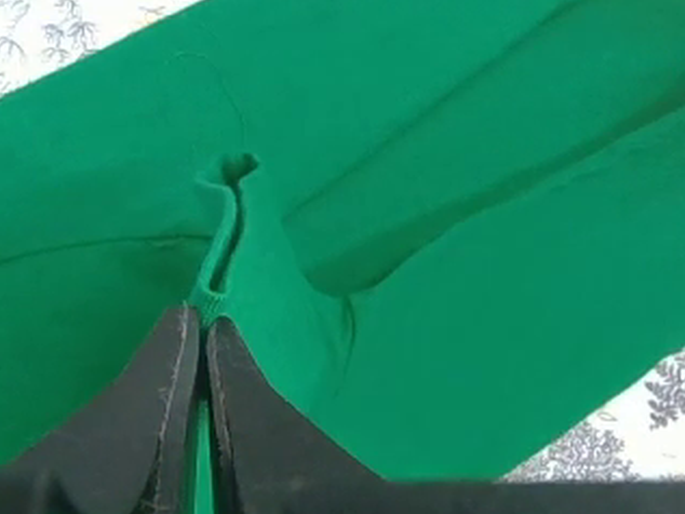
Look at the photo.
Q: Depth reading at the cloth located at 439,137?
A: approximately 16.3 inches
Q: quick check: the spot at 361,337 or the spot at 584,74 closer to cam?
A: the spot at 361,337
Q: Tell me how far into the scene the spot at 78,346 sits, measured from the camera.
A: approximately 13.1 inches
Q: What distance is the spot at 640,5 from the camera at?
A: approximately 18.8 inches
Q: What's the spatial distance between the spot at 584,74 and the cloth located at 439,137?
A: approximately 3.7 inches
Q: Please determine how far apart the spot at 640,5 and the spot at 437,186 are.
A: approximately 6.6 inches
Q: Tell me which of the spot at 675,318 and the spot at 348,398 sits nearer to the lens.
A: the spot at 348,398
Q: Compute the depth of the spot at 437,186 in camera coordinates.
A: approximately 16.0 inches
